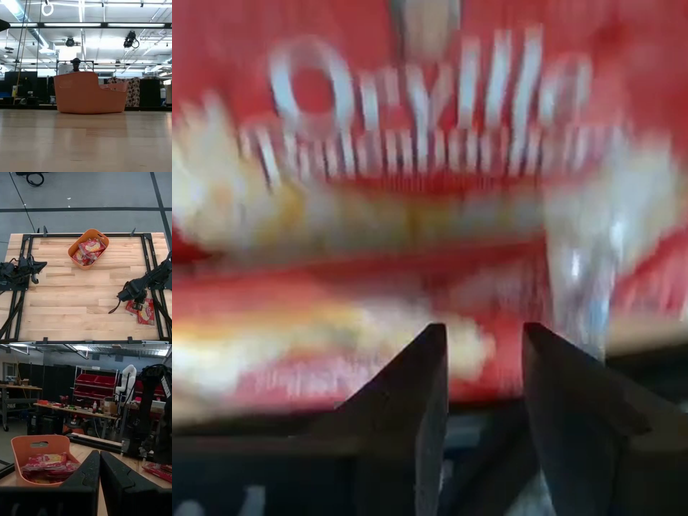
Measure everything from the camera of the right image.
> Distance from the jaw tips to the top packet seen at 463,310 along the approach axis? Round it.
1 centimeter
